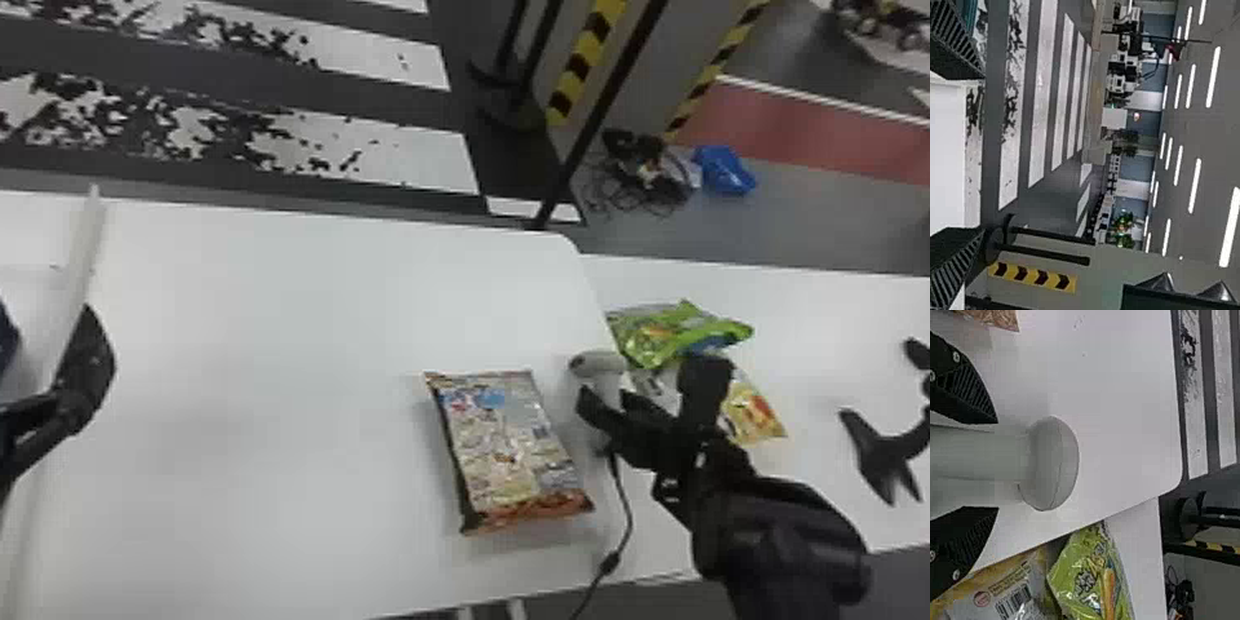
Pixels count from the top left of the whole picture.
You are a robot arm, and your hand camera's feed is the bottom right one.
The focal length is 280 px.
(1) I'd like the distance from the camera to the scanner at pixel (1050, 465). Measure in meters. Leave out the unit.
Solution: 0.187
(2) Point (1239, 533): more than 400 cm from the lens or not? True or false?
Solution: False
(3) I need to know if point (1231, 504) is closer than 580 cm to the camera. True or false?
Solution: True
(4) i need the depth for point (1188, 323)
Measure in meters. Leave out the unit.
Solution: 2.291
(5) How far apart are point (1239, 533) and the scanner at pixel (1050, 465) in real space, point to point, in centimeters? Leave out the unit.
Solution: 250.2
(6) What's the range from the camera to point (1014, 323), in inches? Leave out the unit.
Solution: 8.7
